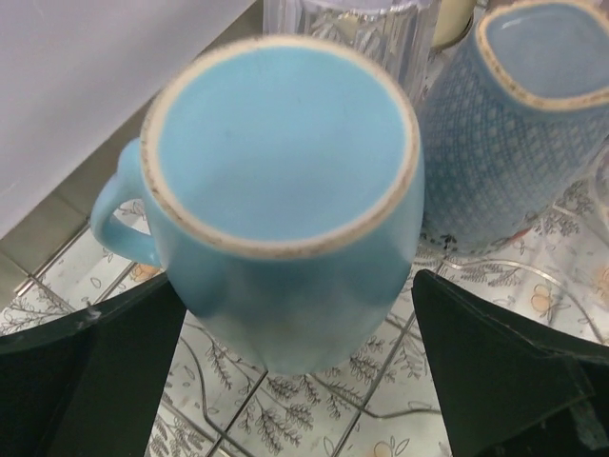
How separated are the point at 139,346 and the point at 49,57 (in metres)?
0.238

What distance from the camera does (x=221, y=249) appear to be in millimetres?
77

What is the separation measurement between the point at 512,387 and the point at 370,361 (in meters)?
0.128

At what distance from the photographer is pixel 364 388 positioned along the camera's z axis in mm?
195

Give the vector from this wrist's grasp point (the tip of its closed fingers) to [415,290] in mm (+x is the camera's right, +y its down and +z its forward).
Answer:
(49, 5, 3)

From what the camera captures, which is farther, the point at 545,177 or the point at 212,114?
the point at 545,177

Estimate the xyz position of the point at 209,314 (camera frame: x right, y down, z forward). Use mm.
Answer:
(-28, 24, 108)

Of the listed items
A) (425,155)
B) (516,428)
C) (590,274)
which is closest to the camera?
(516,428)

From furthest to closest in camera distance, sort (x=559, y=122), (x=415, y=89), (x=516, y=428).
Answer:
(x=415, y=89) → (x=559, y=122) → (x=516, y=428)

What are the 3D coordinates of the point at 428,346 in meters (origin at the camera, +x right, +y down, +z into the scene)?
(0.044, 0.041, 0.134)

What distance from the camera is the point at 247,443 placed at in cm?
18.6

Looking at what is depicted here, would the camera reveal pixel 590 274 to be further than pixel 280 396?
Yes

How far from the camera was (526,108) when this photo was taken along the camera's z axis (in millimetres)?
100

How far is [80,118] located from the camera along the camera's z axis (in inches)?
11.21

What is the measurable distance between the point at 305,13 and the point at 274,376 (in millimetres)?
170

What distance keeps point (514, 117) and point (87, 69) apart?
0.291 m

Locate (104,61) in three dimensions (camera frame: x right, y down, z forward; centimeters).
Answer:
(-15.4, -13.1, 27.8)

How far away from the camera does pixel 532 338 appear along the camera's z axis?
81 millimetres

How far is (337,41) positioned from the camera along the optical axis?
0.126m

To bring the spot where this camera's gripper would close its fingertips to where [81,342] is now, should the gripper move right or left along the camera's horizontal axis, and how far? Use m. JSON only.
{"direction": "left", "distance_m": 0.047}

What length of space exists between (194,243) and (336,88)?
4.7 centimetres

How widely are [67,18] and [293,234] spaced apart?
10.61 inches

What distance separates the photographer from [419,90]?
0.163 metres

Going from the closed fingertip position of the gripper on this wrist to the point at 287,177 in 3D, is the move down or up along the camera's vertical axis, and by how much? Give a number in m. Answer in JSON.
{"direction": "up", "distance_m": 0.030}

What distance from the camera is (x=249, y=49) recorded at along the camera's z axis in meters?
0.086

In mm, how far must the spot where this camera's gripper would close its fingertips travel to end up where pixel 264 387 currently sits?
82

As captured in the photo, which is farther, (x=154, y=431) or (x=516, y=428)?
(x=154, y=431)
